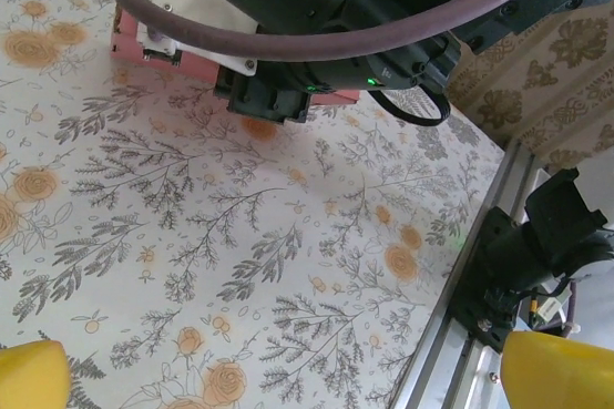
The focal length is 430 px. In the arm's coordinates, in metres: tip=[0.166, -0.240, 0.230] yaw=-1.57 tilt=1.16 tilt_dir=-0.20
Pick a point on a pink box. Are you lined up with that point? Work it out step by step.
Pink box: pixel (126, 48)
Going straight down, the gripper lands: below the picture
Error right in the picture ≈ -0.070 m
Error up in the picture ≈ 0.315 m
Picture right, in the arm's axes = (cos(yaw), sin(yaw)) = (cos(-1.57), sin(-1.57)) = (0.001, -1.000)
Picture up, in the arm's axes = (-sin(yaw), cos(yaw)) = (1.000, 0.001)
Move = error right × picture right + error up × picture up = -0.070 × (0.001, -1.000) + 0.315 × (1.000, 0.001) = (0.315, 0.070) m
New position = tip + move = (0.166, -0.240) + (0.315, 0.070) = (0.481, -0.170) m
Distance to move = √(0.315² + 0.070²) = 0.323 m
Lined up (within 0.02 m)? 0.323 ≥ 0.02, so no
